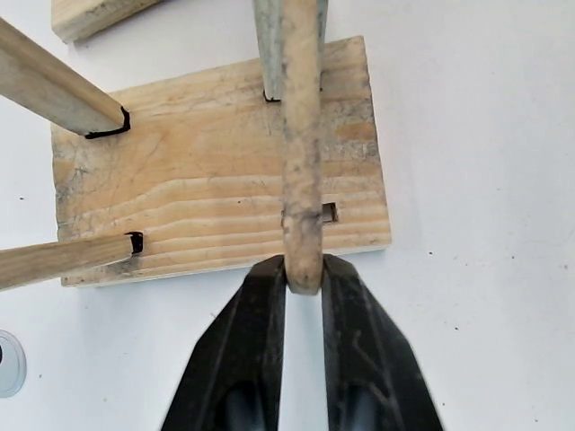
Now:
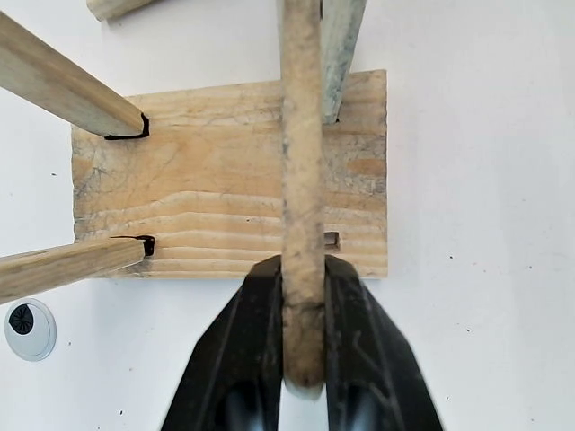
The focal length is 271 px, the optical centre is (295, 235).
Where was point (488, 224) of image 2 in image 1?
[470, 216]
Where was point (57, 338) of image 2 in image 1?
[26, 372]
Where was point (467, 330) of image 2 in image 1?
[461, 331]
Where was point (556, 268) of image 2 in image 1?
[546, 256]
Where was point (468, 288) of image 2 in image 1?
[457, 285]
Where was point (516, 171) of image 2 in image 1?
[492, 161]
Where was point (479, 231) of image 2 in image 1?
[461, 224]
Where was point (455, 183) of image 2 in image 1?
[432, 177]
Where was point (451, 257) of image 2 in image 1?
[435, 253]
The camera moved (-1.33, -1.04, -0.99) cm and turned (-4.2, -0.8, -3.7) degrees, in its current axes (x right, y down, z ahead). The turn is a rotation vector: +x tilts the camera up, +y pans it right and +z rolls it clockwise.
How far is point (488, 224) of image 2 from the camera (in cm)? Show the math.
Match in image 1: (470, 216)
Lens distortion: small
Without the rotation = (470, 216) rotated by (4.2, 0.8, 3.7) degrees = (478, 207)
Disparity in y = 207 - 224 = -17 px
Pixels from centre = 207 - 235 = -28 px
Depth = (focal length * move down - pixels from centre * move ahead) / disparity = (271 * (-1.04) - (-28) * (-0.99)) / (-17) = (-281.84 - 27.72) / (-17) = -309.56 / (-17) = 18.2 cm
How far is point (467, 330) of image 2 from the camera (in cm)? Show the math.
Match in image 1: (461, 331)
Lens distortion: small
Without the rotation = (461, 331) rotated by (4.2, 0.8, 3.7) degrees = (456, 320)
Disparity in x = 456 - 467 = -11 px
Pixels from centre = 456 - 295 = 161 px
Depth = (focal length * move right - pixels from centre * move ahead) / disparity = (271 * (-1.33) - 161 * (-0.99)) / (-11) = (-360.43 - (-159.39)) / (-11) = -201.04 / (-11) = 18.3 cm
